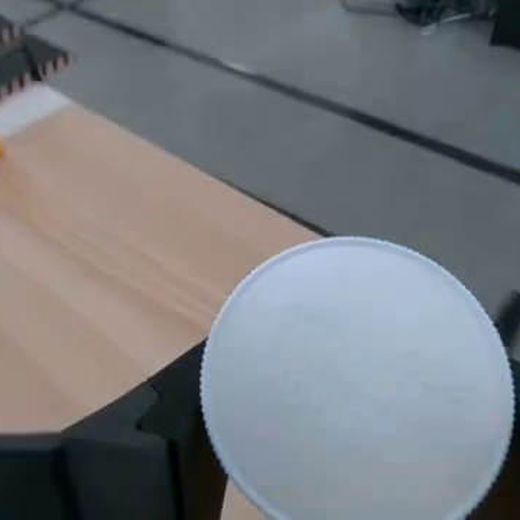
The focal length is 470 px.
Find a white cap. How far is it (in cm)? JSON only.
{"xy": [356, 379], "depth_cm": 6.6}
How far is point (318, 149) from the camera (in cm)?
183.0
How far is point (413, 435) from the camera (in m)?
0.063
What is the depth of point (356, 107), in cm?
199.4
